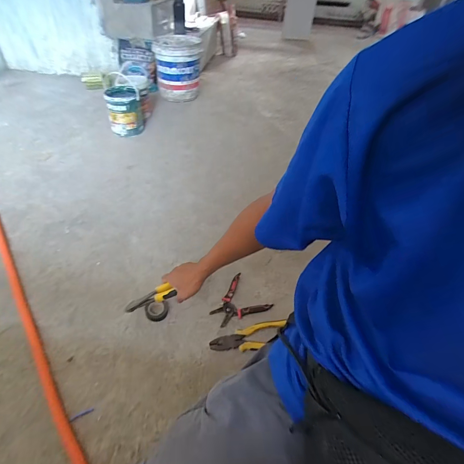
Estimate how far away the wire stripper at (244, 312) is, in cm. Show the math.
Opposite edges: (209, 313), (273, 304)
True span ~ 17.8 cm
Apparent span = sqrt((273 - 209)**2 + (313 - 304)**2) = 65 px
Focal length ~ 280 px
Distance = focal length * true span / apparent span = 280 * 17.8 / 65 = 76.7 cm
